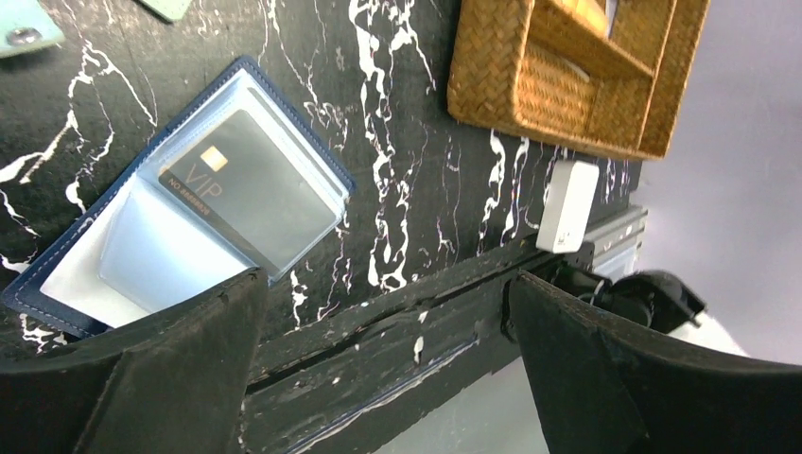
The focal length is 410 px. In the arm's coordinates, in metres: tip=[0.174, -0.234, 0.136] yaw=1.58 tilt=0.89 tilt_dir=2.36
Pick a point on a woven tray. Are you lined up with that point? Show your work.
Woven tray: at (501, 85)
Where the gripper would land if it went straight down: (262, 219)
Gap right in the picture ≈ 0.161 m
Gap up in the picture ≈ 0.075 m
Picture right, in the arm's axes = (cos(yaw), sin(yaw)) = (cos(1.58), sin(1.58)) = (-0.009, 1.000)
Picture up, in the arm's axes = (-sin(yaw), cos(yaw)) = (-1.000, -0.009)
Move = gap right × picture right + gap up × picture up = 0.161 × (-0.009, 1.000) + 0.075 × (-1.000, -0.009) = (-0.076, 0.160) m
Goal = tip + move = (0.174, -0.234) + (-0.076, 0.160) = (0.098, -0.074) m
Distance to move = √((-0.076)² + 0.160²) = 0.177 m
Lined up (within 0.02 m)? 0.177 ≥ 0.02, so no
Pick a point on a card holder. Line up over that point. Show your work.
Card holder: at (113, 265)
Where the gripper would land if it went straight down: (262, 219)
Gap right in the picture ≈ -0.072 m
Gap up in the picture ≈ -0.005 m
Picture right, in the arm's axes = (cos(yaw), sin(yaw)) = (cos(1.58), sin(1.58)) = (-0.009, 1.000)
Picture up, in the arm's axes = (-sin(yaw), cos(yaw)) = (-1.000, -0.009)
Move = gap right × picture right + gap up × picture up = -0.072 × (-0.009, 1.000) + (-0.005) × (-1.000, -0.009) = (0.006, -0.072) m
Goal = tip + move = (0.174, -0.234) + (0.006, -0.072) = (0.180, -0.306) m
Distance to move = √(0.006² + (-0.072)²) = 0.072 m
Lined up before moving (within 0.02 m)? 0.072 ≥ 0.02, so no
